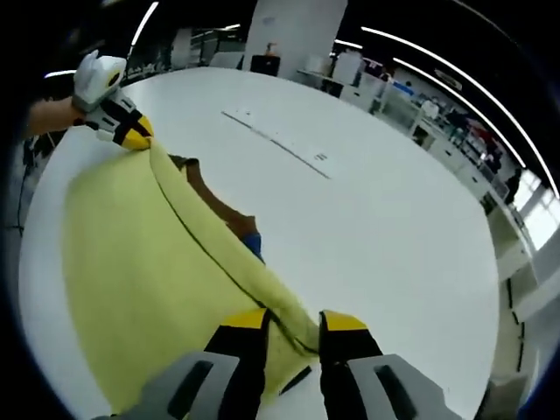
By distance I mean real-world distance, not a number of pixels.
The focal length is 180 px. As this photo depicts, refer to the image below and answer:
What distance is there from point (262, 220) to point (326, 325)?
0.118 meters

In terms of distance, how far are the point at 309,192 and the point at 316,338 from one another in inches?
6.37

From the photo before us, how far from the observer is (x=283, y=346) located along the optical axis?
0.334 ft

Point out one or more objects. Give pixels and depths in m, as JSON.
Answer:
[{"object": "brown template", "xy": [214, 203], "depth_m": 0.171}]

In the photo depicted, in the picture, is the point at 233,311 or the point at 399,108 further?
the point at 399,108

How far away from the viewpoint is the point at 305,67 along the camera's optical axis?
1.796 metres

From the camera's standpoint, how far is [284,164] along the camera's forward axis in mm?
245

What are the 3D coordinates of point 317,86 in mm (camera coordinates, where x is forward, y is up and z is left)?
(2141, 2040, -384)

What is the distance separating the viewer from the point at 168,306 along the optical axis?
104mm

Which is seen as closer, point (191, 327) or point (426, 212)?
point (191, 327)

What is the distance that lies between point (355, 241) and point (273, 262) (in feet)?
0.300

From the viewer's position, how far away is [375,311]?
143 mm

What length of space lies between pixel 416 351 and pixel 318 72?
266.6 cm

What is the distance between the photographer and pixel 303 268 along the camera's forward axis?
157mm

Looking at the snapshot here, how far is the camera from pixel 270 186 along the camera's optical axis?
0.212 metres

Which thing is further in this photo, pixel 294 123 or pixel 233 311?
pixel 294 123

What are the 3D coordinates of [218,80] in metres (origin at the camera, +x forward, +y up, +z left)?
(0.617, 0.677, 0.337)

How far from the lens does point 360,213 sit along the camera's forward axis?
21.7 cm
